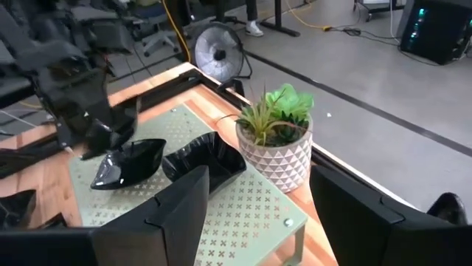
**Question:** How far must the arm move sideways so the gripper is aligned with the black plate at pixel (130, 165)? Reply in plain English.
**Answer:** Something like 16.2 centimetres left.

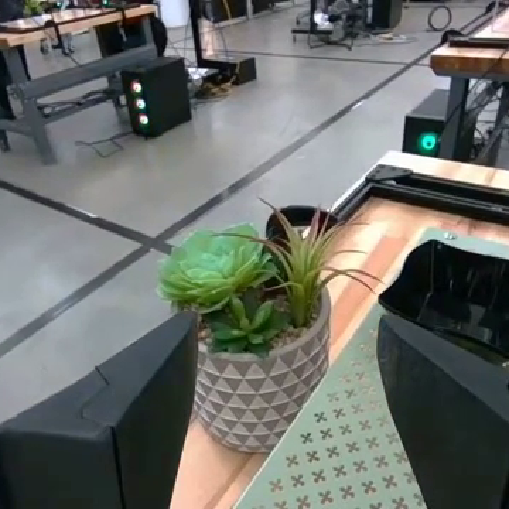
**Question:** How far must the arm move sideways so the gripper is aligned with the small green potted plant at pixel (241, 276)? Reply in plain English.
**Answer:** Something like 2.1 centimetres left.

